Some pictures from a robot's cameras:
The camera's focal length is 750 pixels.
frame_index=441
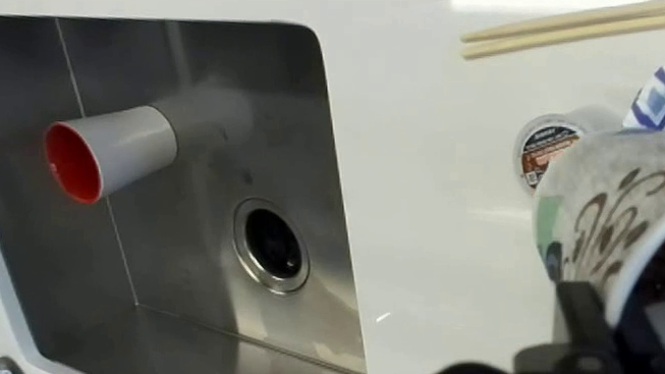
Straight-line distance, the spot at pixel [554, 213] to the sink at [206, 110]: 650 mm.
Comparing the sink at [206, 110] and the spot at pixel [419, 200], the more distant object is the sink at [206, 110].
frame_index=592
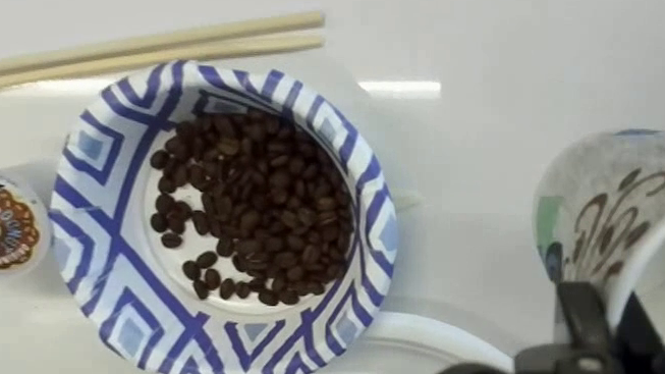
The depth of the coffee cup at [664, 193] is 149 mm.
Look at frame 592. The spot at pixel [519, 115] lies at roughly 339 mm from the camera.
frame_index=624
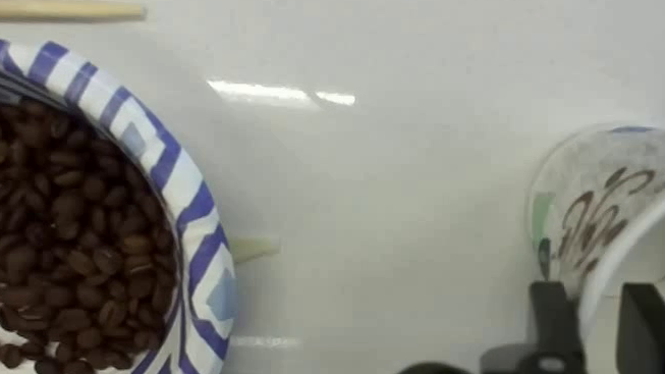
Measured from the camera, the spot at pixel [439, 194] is 258 mm away.
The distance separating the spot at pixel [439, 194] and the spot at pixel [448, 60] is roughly 46 mm.
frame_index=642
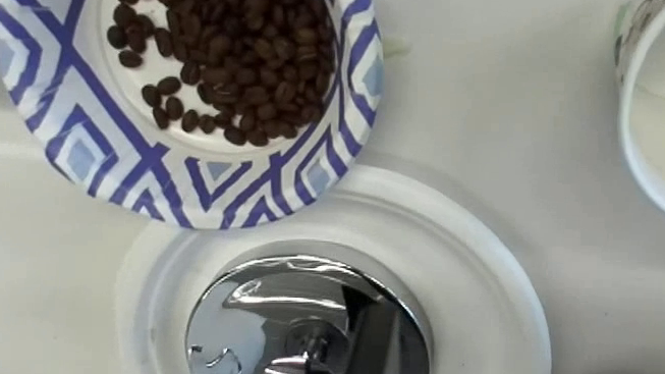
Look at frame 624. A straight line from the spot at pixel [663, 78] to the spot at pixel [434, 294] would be 109 mm long.
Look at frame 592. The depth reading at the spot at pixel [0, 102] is 384 mm.
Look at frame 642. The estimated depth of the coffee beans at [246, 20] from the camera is 328 mm.
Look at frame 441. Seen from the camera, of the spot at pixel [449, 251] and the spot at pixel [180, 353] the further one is the spot at pixel [180, 353].
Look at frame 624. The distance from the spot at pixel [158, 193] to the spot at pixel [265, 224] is 42 mm.
